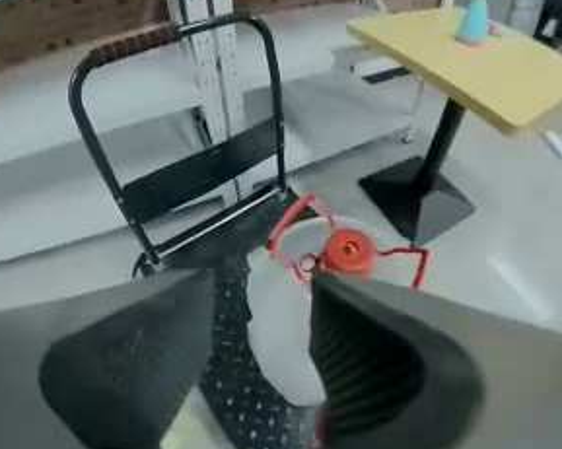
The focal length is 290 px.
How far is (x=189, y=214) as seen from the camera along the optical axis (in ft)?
4.232

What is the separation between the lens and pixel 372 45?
0.738 metres

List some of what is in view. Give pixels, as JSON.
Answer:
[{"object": "jug", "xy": [288, 354]}]

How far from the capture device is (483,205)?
1.305m

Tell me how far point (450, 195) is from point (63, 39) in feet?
6.368

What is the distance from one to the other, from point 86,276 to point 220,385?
73.0cm

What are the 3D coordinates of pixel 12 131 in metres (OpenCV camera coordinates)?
(-0.811, -0.220, 0.650)

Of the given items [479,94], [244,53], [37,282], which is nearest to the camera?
[479,94]

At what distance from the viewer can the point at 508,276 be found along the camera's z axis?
109.4cm

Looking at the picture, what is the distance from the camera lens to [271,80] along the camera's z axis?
0.722 metres

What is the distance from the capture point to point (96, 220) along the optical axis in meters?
1.031

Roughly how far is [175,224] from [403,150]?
48.71 inches

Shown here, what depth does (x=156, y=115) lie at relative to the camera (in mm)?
771

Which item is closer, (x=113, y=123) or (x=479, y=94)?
(x=479, y=94)

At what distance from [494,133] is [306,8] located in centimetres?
143.4

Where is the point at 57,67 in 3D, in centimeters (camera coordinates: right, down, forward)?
(-91.9, -57.6, 86.8)

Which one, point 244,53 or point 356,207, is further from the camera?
point 356,207

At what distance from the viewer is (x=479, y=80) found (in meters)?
0.578
